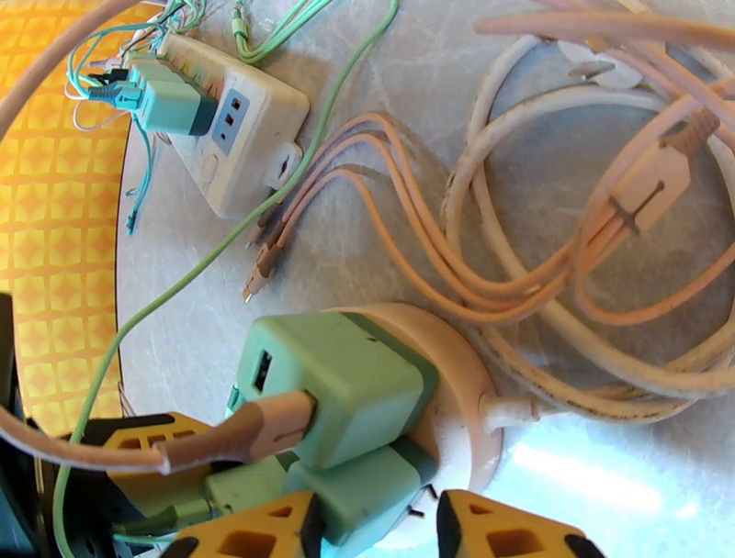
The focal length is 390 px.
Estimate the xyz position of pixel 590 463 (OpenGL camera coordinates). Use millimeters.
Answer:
(75, -58, -113)

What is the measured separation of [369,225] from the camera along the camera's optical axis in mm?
168

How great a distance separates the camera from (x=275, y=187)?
0.20m

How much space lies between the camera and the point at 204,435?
2.82 inches

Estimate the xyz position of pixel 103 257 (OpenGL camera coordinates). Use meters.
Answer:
(-0.463, 0.071, -0.516)

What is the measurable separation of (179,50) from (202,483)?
0.34 meters

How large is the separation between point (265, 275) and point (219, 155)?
7.5 cm

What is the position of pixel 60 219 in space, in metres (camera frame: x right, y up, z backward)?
(-0.513, 0.128, -0.438)

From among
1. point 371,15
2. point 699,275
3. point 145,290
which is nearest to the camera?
point 699,275

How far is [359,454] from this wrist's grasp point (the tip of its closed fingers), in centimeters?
1.5

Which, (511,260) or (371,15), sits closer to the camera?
(511,260)

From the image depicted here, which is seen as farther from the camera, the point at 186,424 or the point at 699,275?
the point at 186,424

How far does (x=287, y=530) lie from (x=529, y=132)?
0.14m

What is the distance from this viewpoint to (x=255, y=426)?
76 mm

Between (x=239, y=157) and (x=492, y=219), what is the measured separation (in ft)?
0.43

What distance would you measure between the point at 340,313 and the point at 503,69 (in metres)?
0.11

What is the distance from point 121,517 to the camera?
0.371 feet

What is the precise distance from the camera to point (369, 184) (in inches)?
6.54

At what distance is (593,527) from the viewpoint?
11.0 centimetres

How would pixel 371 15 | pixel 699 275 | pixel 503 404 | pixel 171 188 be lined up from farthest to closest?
pixel 171 188 > pixel 371 15 > pixel 503 404 > pixel 699 275

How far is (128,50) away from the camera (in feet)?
0.84

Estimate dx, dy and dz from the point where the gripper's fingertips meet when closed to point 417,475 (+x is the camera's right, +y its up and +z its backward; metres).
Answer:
(0.009, -0.005, -0.019)

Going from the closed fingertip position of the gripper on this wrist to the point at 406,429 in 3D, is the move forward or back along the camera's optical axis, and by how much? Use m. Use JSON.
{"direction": "forward", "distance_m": 0.025}

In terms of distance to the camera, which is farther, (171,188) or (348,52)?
(171,188)

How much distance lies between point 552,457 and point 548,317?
0.05 m

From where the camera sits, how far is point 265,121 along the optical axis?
0.567 feet

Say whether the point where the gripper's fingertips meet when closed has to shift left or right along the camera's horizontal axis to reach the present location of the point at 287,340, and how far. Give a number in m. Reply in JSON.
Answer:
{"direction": "left", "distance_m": 0.026}
